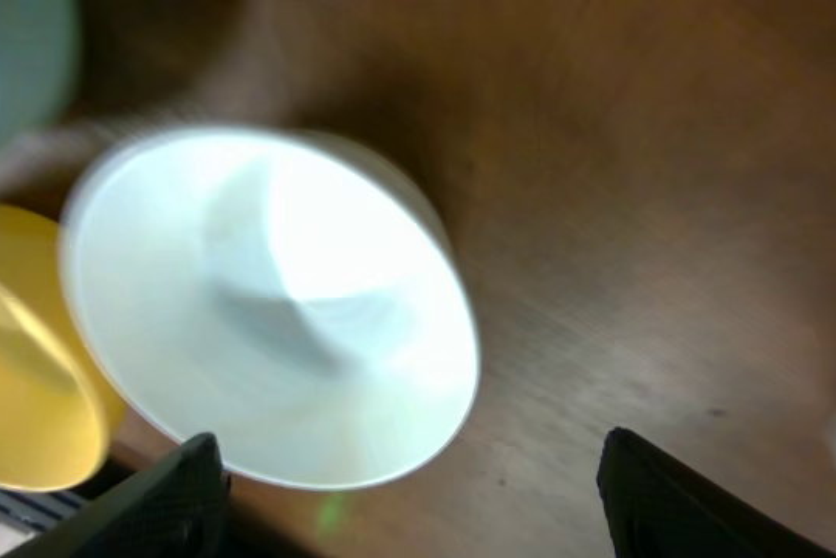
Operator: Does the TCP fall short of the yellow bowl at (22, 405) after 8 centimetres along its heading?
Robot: yes
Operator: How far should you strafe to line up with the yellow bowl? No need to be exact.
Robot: 18 centimetres left or so.
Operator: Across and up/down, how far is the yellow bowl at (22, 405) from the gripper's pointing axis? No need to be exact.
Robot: You'd move 18 centimetres left and 8 centimetres down.
